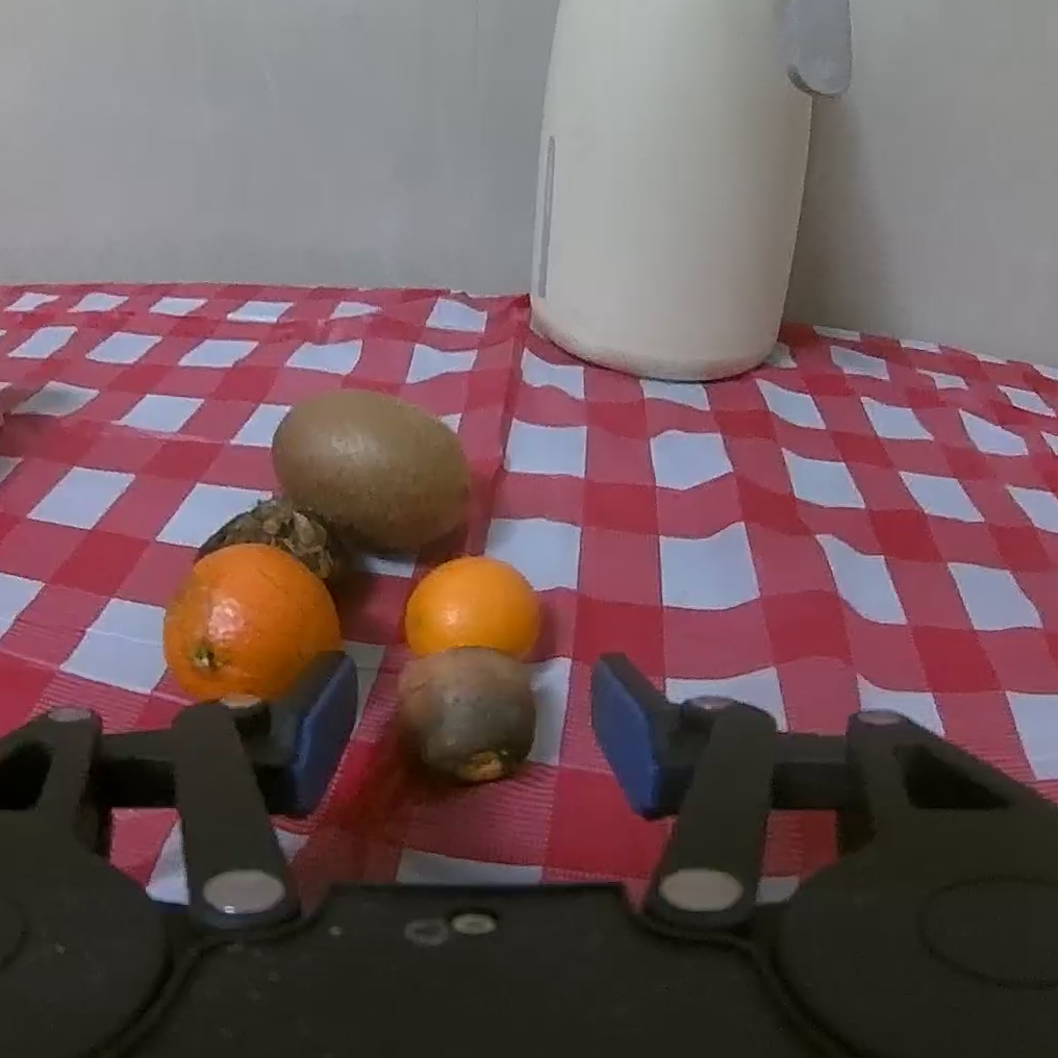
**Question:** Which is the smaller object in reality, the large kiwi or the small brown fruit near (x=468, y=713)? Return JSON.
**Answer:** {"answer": "small brown fruit"}

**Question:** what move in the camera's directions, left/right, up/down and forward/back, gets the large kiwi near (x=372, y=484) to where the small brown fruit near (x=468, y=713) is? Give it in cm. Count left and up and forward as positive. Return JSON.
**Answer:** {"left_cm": -2.7, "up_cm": -4.7, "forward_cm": -5.6}

